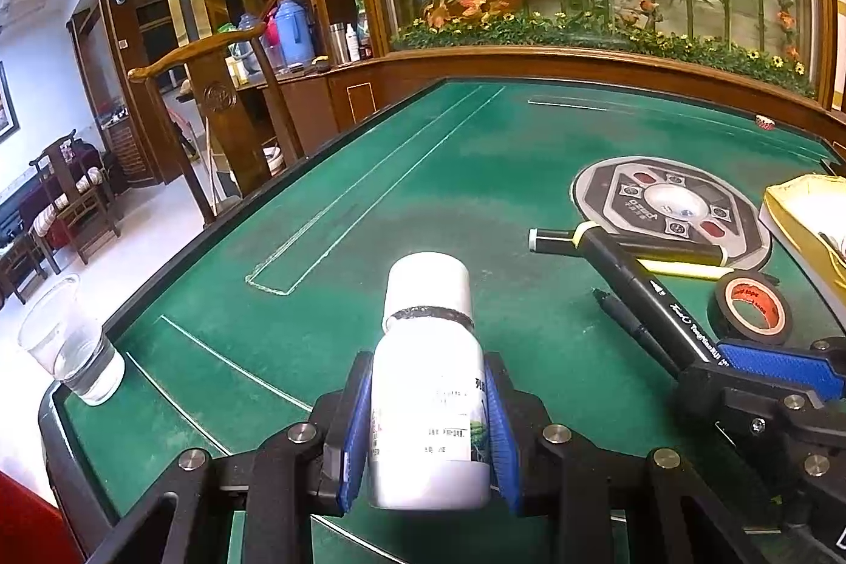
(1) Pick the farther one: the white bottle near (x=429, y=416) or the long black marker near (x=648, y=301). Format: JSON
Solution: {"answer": "long black marker"}
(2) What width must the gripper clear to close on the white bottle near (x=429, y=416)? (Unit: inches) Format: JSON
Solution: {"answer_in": 1.2}
